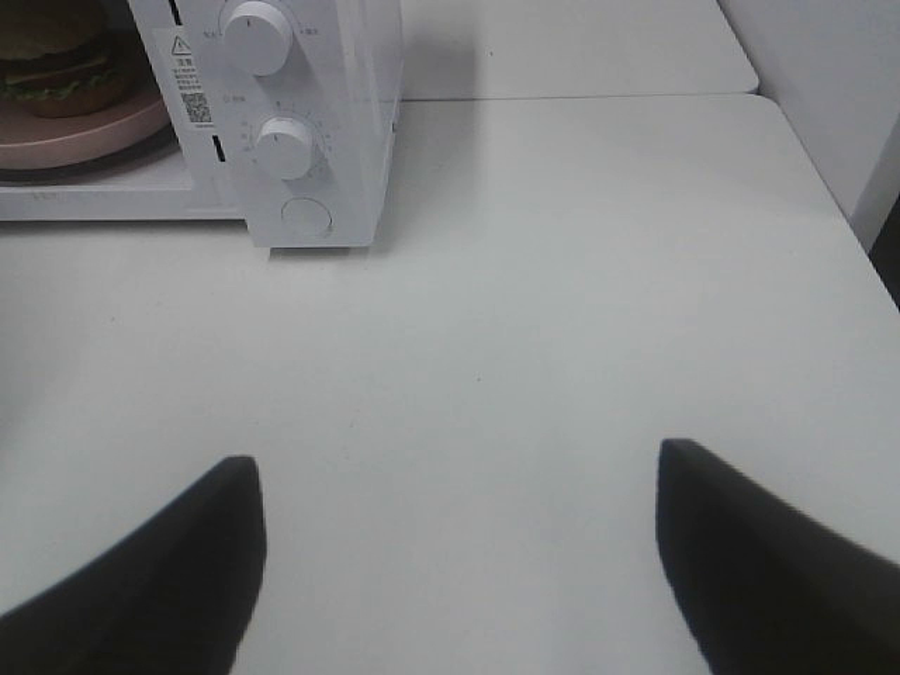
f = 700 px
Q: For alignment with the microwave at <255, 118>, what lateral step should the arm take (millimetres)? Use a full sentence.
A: Seen from the wrist camera, the microwave at <255, 118> is offset from the fingertips by 116 millimetres to the left.
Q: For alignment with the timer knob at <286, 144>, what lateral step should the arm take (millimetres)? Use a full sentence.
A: Seen from the wrist camera, the timer knob at <286, 144> is offset from the fingertips by 96 millimetres to the left.
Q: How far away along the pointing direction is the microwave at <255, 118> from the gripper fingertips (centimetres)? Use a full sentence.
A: The microwave at <255, 118> lies ahead of the gripper tips, along the gripper axis, by 36.5 centimetres.
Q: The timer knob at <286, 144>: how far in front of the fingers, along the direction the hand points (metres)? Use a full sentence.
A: The approach-axis offset between the TCP and the timer knob at <286, 144> is 0.355 metres.
